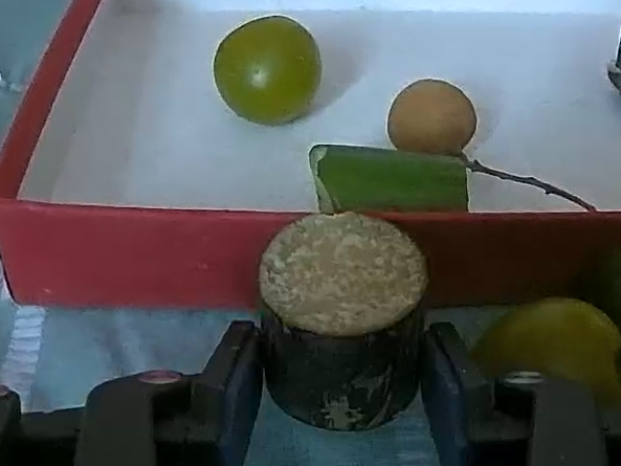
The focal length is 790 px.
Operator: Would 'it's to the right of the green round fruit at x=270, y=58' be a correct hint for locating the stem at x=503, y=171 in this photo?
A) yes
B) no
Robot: A
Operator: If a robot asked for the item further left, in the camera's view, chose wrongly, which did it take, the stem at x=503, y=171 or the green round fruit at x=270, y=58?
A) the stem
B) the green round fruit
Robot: A
